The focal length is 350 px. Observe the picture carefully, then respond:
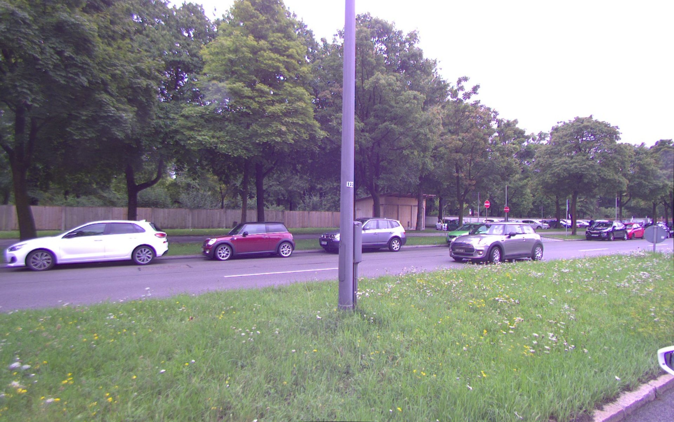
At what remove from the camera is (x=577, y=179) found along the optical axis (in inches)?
1361

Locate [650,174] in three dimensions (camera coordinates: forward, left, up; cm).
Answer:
(3620, -3255, 387)

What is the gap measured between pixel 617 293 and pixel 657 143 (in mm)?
50571

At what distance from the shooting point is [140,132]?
1630cm

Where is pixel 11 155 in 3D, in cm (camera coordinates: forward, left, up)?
(1288, 1224, 207)

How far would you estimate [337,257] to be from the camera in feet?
13.4

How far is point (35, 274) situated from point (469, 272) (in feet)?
35.4

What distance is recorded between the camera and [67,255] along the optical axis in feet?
34.6

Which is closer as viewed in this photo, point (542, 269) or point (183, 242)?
point (542, 269)

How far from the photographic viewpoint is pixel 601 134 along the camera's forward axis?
33.0 m

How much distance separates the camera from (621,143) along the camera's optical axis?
30.5 m

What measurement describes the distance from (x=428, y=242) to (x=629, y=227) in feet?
80.0

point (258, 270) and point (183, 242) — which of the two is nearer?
point (258, 270)

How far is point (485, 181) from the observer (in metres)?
25.9

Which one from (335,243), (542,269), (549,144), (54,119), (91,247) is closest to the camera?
(335,243)

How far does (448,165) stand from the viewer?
2454 cm

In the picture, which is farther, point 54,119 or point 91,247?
point 54,119

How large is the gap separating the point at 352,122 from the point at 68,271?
9.62 m

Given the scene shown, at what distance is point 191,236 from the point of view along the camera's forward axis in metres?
19.8

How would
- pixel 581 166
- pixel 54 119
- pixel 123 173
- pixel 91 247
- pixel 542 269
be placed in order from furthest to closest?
pixel 581 166
pixel 123 173
pixel 54 119
pixel 91 247
pixel 542 269

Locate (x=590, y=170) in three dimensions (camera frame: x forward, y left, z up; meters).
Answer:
(30.07, -21.86, 3.63)

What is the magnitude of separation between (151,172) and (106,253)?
1493 cm

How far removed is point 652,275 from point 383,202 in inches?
1173
